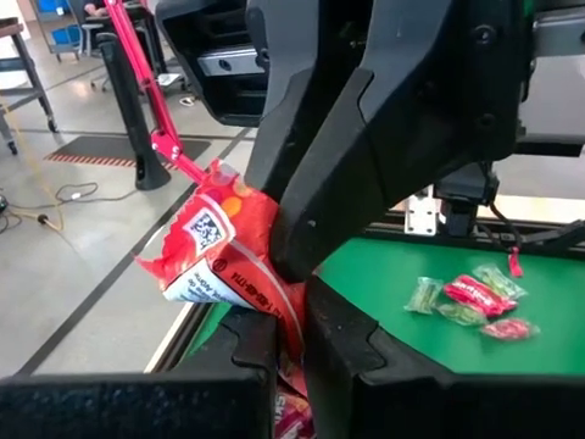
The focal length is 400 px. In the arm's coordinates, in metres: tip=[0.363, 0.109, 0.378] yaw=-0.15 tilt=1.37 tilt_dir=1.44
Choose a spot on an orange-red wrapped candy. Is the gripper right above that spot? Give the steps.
Orange-red wrapped candy: at (212, 250)
Going straight down, the gripper lands at: (288, 292)
Gap right in the image ~ -0.015 m
Gap up in the image ~ -0.012 m (as if seen from straight overhead; perspective puts the point's pixel above the landing spot)
Image right, in the arm's axes = (cos(yaw), sin(yaw)) = (cos(-0.15), sin(-0.15)) = (0.989, -0.149)
Image up, in the arm's axes = (-sin(yaw), cos(yaw)) = (0.149, 0.989)
Move = gap right * image right + gap up * image up = -0.015 * (0.989, -0.149) + (-0.012) * (0.149, 0.989) = (-0.017, -0.010) m
Goal = tip + move = (0.363, 0.109) + (-0.017, -0.010) = (0.346, 0.099) m
Distance to move = sqrt((-0.017)**2 + (-0.010)**2) = 0.01972 m
Lined up (within 0.02 m)? 0.01972 < 0.02, so yes
